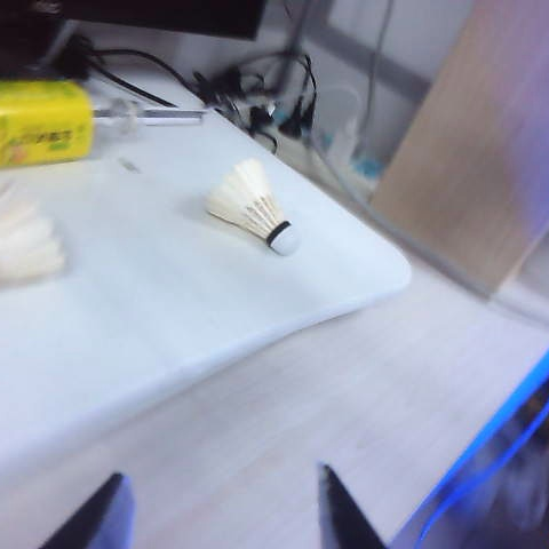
**Question:** Suppose a toy car drives from the shuttlecock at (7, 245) straight to the photo's right side. Does it have to cross the middle of the photo?
**Answer:** Yes.

**Question:** If you stood in front of the camera facing into its lens, which hand would be on the side of the shuttlecock: left or right?
**Answer:** Right.

